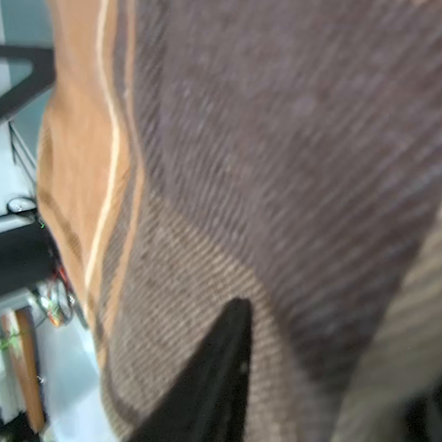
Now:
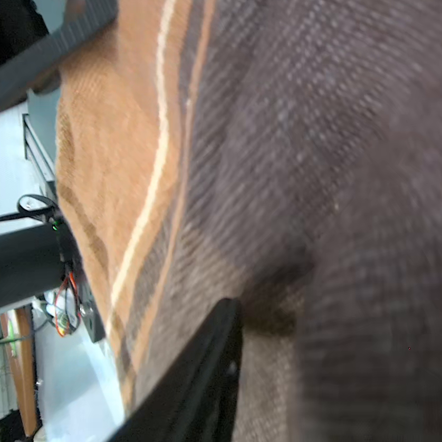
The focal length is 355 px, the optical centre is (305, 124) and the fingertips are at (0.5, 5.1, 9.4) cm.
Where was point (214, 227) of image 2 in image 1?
[170, 190]
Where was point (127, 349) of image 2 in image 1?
[100, 321]
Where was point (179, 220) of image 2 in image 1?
[140, 195]
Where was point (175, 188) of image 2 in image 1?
[129, 172]
